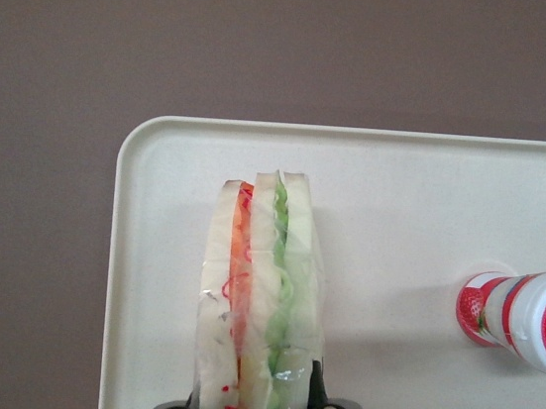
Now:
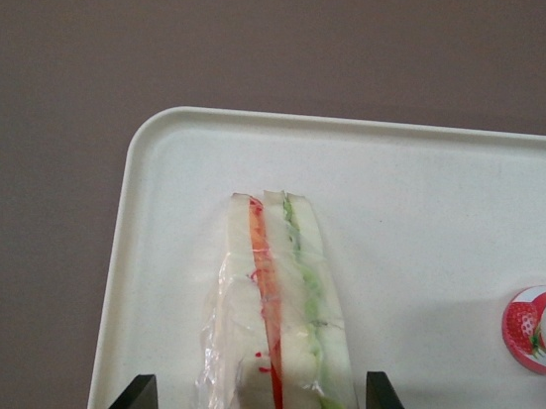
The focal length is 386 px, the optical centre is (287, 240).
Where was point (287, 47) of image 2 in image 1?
[263, 51]
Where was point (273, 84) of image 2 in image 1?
[251, 90]
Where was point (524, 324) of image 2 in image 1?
[473, 307]
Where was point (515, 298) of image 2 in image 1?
[468, 283]
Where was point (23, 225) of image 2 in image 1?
[23, 231]
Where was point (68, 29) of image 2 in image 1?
[47, 34]
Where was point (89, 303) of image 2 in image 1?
[92, 301]
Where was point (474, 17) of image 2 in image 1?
[439, 19]
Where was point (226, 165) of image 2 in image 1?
[210, 170]
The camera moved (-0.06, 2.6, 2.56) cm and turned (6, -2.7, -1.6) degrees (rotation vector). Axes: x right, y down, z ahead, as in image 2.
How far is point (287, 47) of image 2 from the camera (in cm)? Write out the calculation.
Same point in image 1: (263, 51)
Lens distortion: small
Corrected for the turn = (263, 51) rotated by (-6, 2.7, 1.6) degrees = (286, 99)
Parallax in y = 99 - 47 = 52 px
Pixels from centre = 99 - 240 = -141 px
Depth = (focal length × move down - pixels from centre × move ahead) / parallax = (386 × 2.6 - (-141) × 2.56) / 52 = (1003.6 - (-360.96)) / 52 = 1364.56 / 52 = 26.2 cm
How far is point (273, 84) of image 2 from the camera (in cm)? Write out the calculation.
Same point in image 1: (251, 90)
Lens distortion: small
Corrected for the turn = (251, 90) rotated by (-6, 2.7, 1.6) degrees = (274, 135)
Parallax in y = 135 - 84 = 51 px
Pixels from centre = 135 - 240 = -105 px
Depth = (focal length × move down - pixels from centre × move ahead) / parallax = (386 × 2.6 - (-105) × 2.56) / 51 = (1003.6 - (-268.8)) / 51 = 1272.4 / 51 = 24.9 cm
